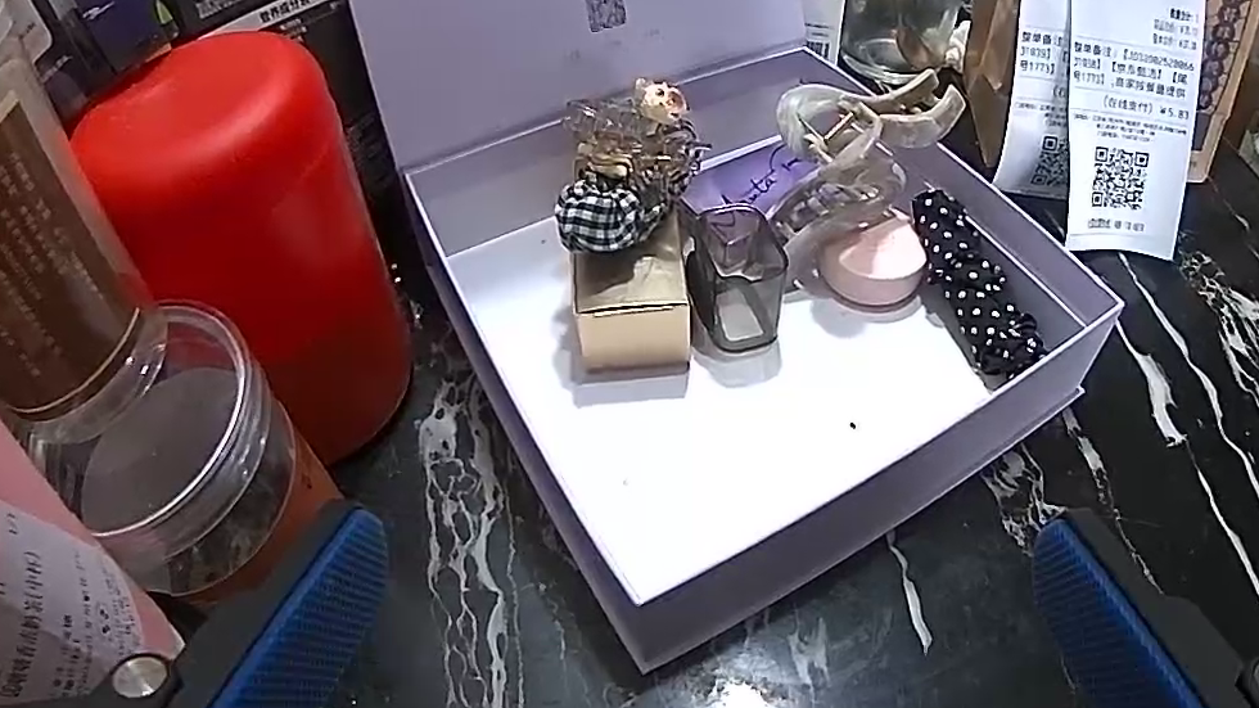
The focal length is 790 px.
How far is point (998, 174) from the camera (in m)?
0.392
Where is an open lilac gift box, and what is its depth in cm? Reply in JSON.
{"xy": [834, 515], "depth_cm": 23.5}
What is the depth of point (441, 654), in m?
0.240
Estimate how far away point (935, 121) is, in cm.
34.0
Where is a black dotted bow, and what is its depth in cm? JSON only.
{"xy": [977, 287], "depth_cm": 32.6}
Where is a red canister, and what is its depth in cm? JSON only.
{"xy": [242, 248], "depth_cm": 20.8}
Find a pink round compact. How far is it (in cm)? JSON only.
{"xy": [879, 265], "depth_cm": 33.9}
